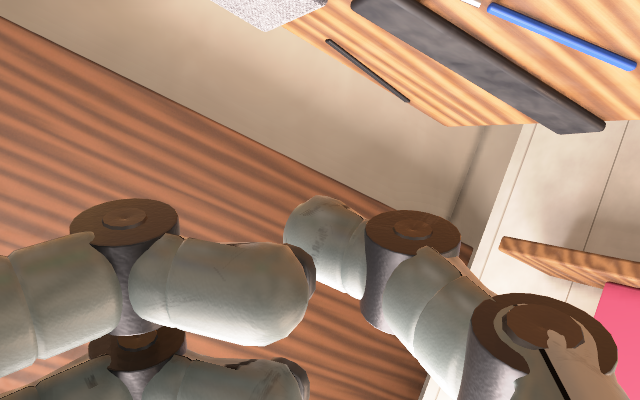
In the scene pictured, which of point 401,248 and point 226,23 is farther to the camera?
point 226,23

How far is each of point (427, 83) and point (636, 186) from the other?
0.754 m

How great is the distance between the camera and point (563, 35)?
637 mm

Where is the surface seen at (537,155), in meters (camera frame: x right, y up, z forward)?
(0.642, 0.131, 1.695)

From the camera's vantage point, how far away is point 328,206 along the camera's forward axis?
0.392 feet

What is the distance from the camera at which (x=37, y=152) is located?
1.307m

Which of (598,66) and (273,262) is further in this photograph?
(598,66)

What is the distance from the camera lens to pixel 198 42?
5.910 ft

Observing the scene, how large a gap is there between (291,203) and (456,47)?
3.057 feet

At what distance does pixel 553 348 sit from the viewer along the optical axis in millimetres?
77

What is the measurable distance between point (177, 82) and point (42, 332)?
1.794 m

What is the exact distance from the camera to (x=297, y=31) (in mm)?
951

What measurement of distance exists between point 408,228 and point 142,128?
1387 mm

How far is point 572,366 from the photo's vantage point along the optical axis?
0.074 meters

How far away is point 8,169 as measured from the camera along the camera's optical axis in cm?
128.3

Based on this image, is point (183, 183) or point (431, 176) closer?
point (183, 183)

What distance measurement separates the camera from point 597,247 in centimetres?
141.7

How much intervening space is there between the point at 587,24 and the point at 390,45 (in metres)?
0.310

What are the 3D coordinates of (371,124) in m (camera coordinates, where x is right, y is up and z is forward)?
(0.190, 0.279, 2.121)

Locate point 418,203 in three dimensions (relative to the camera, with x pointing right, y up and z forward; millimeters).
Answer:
(386, -14, 2253)

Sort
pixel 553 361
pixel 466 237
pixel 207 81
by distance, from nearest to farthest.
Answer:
pixel 553 361 → pixel 207 81 → pixel 466 237

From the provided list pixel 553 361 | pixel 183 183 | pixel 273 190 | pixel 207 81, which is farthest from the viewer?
pixel 207 81

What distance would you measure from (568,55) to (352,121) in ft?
4.628
